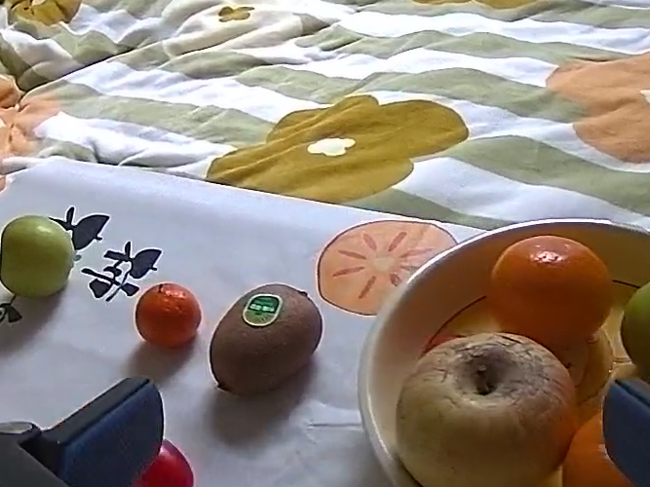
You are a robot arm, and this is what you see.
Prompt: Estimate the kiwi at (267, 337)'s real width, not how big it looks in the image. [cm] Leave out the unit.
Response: 6.4

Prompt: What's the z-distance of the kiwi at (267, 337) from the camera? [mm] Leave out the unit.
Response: 348

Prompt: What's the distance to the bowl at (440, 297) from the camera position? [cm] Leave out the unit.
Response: 37.3

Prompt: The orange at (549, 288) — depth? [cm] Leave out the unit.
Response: 32.9

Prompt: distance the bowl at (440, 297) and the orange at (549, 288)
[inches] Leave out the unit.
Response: 2.5

